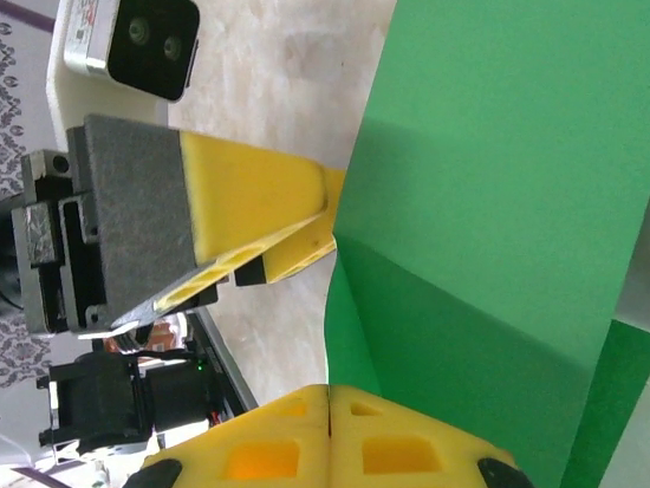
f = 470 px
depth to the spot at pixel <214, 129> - 41cm
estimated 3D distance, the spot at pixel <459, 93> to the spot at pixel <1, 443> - 42cm
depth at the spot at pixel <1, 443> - 36cm
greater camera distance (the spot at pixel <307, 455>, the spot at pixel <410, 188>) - the spot at pixel <410, 188>
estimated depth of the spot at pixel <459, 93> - 13cm
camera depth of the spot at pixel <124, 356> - 44cm
